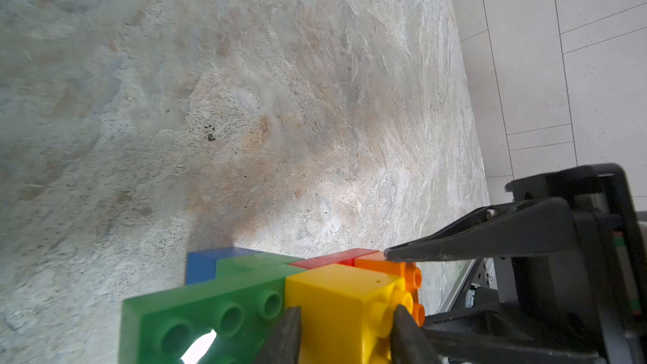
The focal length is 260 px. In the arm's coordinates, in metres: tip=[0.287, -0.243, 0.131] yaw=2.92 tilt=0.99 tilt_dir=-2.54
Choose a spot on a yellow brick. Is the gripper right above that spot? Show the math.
Yellow brick: at (338, 298)
Going straight down, the gripper lands at: (345, 315)
Offset right in the image: about -0.015 m
Offset up in the image: about 0.010 m
Image right, in the arm's axes = (cos(yaw), sin(yaw)) = (cos(2.92), sin(2.92)) = (-0.976, 0.220)
Image up, in the arm's axes = (-sin(yaw), cos(yaw)) = (-0.220, -0.976)
Move = offset right * image right + offset up * image up = -0.015 * (-0.976, 0.220) + 0.010 * (-0.220, -0.976) = (0.012, -0.013) m
New position = tip + move = (0.287, -0.243) + (0.012, -0.013) = (0.299, -0.256) m
Distance to move = sqrt(0.012^2 + (-0.013)^2) = 0.018 m
Lined up (within 0.02 m)? 0.018 < 0.02, so yes
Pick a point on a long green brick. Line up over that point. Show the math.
Long green brick: at (199, 322)
Going straight down, the gripper lands at: (345, 315)
Offset right in the image: about -0.045 m
Offset up in the image: about 0.005 m, ignoring height (the point only appears below the landing spot because of the viewpoint)
Image right, in the arm's axes = (cos(yaw), sin(yaw)) = (cos(2.92), sin(2.92)) = (-0.976, 0.220)
Image up, in the arm's axes = (-sin(yaw), cos(yaw)) = (-0.220, -0.976)
Move = offset right * image right + offset up * image up = -0.045 * (-0.976, 0.220) + 0.005 * (-0.220, -0.976) = (0.043, -0.015) m
New position = tip + move = (0.287, -0.243) + (0.043, -0.015) = (0.330, -0.258) m
Distance to move = sqrt(0.043^2 + (-0.015)^2) = 0.046 m
Lined up already (within 0.02 m)? 0.046 >= 0.02, so no
